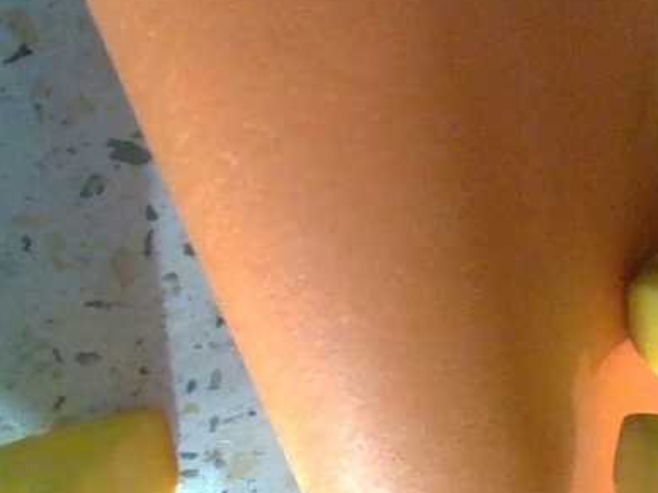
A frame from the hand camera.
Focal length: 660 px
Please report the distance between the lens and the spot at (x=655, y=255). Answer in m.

0.111 m

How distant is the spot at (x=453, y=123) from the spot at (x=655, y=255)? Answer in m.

0.052 m

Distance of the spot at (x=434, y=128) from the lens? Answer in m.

0.083 m

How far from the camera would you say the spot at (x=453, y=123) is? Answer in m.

0.084 m

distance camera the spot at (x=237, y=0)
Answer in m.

0.074 m

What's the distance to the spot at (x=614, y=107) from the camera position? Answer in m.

0.097 m

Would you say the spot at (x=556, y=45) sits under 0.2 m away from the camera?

Yes

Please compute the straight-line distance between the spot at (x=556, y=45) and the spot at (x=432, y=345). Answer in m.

0.045 m

